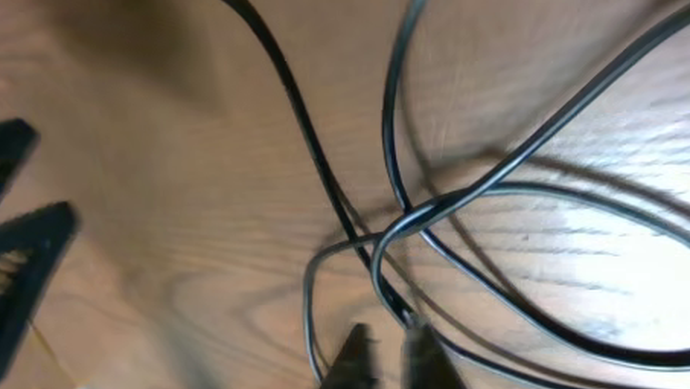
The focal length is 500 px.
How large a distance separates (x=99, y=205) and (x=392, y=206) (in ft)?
1.084

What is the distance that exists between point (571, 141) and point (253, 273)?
230 millimetres

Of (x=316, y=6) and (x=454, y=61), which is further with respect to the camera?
(x=316, y=6)

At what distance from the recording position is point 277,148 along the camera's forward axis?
258 mm

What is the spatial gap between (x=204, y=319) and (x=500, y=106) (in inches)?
12.91

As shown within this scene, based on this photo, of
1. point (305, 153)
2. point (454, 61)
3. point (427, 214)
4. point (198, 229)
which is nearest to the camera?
point (454, 61)

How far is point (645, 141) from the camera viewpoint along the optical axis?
0.471ft

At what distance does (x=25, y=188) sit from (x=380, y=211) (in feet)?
1.665

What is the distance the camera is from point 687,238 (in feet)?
0.484

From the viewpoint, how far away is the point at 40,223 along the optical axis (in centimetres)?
21.1

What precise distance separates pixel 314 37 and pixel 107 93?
0.206 meters

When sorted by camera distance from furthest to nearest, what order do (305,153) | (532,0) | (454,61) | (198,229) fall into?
(198,229)
(305,153)
(454,61)
(532,0)

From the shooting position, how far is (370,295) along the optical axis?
0.857 feet

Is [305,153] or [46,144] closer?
[305,153]

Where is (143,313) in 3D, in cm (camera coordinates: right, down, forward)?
(-19.7, 11.7, 50.2)

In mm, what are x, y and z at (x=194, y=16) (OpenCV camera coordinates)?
(-76, -91, 254)

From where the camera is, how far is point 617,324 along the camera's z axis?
176 mm

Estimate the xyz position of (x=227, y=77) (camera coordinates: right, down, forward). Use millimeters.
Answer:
(-60, -60, 257)

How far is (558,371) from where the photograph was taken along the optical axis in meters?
0.203

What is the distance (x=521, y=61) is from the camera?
15.8 centimetres

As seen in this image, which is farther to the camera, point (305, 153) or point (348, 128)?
point (305, 153)

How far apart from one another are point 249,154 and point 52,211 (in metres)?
0.097

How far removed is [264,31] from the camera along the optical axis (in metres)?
0.225
